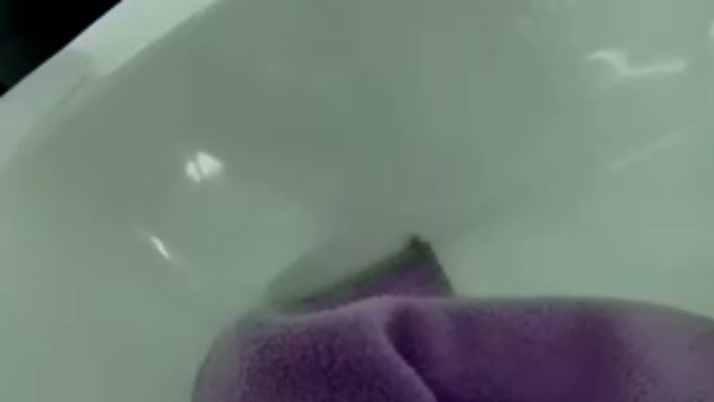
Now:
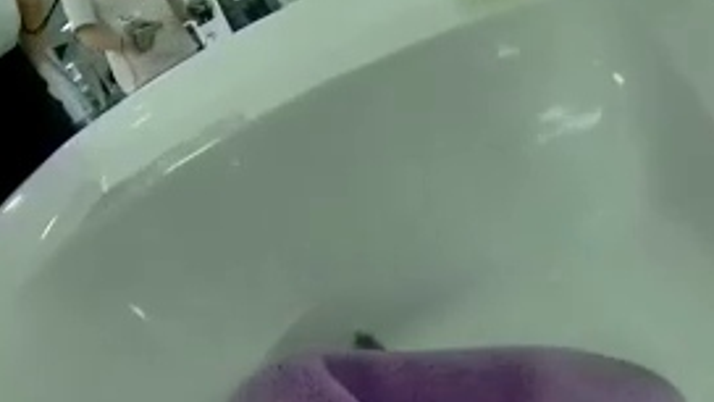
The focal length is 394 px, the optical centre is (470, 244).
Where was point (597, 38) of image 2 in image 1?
out of view
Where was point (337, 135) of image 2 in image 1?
[376, 9]
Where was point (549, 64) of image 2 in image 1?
out of view
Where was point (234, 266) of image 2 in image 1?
[243, 176]
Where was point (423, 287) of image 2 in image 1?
[474, 209]
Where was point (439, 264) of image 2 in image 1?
[495, 181]
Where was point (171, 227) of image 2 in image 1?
[166, 127]
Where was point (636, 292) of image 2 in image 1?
out of view
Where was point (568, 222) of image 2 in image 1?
[651, 141]
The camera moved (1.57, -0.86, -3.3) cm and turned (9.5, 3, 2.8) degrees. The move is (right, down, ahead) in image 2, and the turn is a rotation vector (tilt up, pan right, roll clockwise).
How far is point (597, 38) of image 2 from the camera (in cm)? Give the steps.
In image 1: out of view, so can't triangulate
Estimated depth ≈ 16.7 cm
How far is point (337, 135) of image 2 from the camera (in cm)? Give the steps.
In image 1: (376, 9)
Lens distortion: too large to triangulate
Estimated depth ≈ 15.7 cm
